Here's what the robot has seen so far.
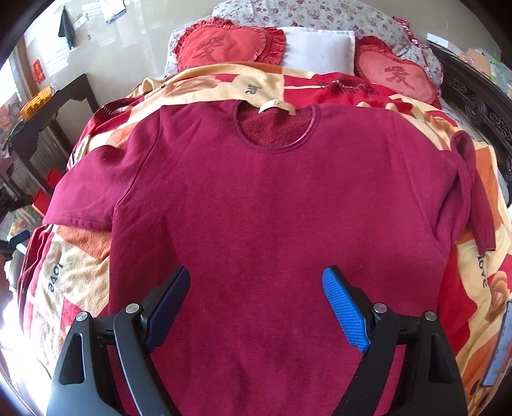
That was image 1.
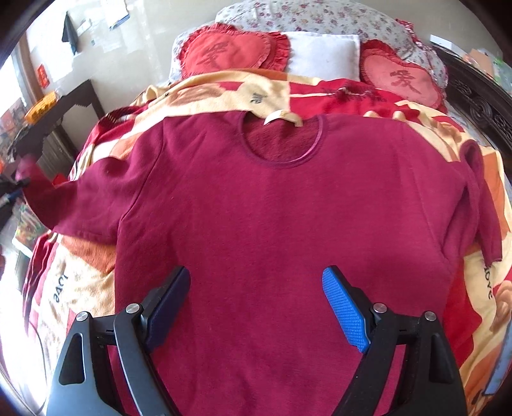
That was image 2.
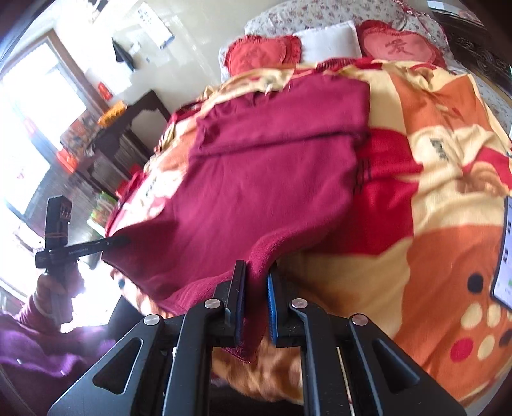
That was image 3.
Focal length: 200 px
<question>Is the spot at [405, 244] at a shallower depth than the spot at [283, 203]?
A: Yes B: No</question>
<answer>A</answer>
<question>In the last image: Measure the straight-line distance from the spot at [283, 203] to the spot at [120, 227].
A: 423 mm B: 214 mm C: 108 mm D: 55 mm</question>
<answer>A</answer>
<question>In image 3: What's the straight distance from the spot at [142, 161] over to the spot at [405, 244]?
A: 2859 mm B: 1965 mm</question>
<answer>A</answer>
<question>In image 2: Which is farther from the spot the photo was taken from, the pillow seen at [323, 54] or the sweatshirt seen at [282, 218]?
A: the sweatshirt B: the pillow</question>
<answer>B</answer>
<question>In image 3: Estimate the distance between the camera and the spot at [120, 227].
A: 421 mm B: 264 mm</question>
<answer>A</answer>
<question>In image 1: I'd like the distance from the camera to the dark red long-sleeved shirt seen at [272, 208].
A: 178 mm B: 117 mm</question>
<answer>A</answer>
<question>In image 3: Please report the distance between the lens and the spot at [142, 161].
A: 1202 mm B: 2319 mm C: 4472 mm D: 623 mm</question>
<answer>B</answer>
